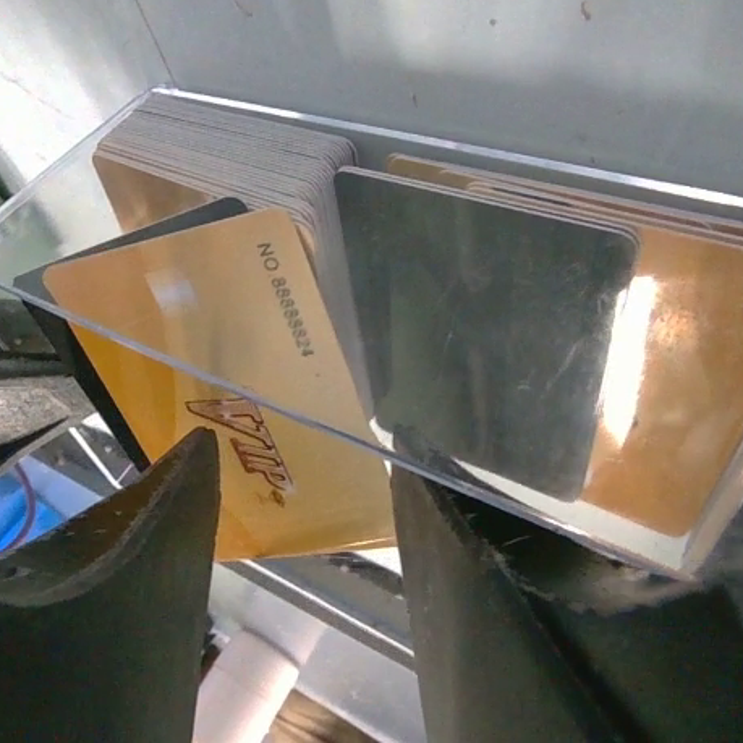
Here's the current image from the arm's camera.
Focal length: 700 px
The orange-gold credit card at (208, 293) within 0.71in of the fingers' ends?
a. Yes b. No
b
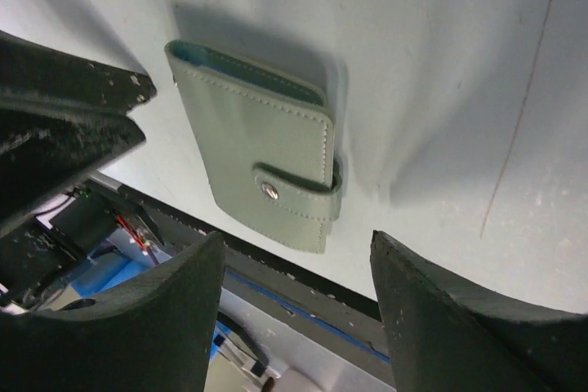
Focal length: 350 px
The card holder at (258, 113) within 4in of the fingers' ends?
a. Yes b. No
a
